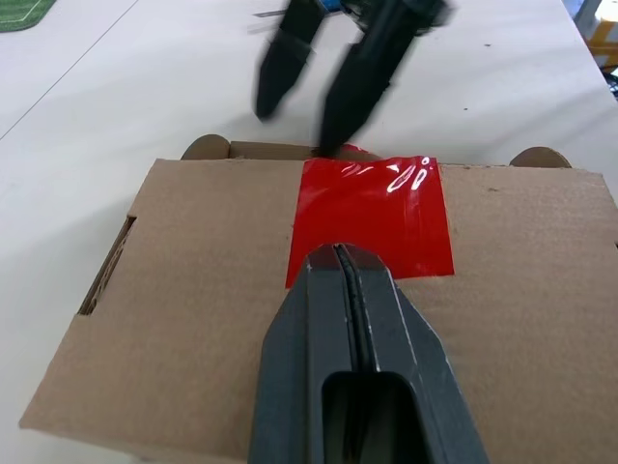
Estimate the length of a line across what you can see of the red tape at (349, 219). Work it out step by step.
True size ~ 4.6 cm
Opposite edges: (293, 224), (446, 212)
Apparent size = sqrt((446 - 293)**2 + (224 - 212)**2) = 153 px
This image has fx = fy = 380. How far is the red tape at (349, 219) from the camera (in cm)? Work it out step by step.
Depth = focal length * true size / apparent size = 380 * 4.6 / 153 = 11.4 cm
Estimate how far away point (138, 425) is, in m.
0.085
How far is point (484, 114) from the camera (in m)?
0.260
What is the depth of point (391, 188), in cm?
12.0
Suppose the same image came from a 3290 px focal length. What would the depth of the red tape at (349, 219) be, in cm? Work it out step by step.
Depth = focal length * true size / apparent size = 3290 * 4.6 / 153 = 98.9 cm
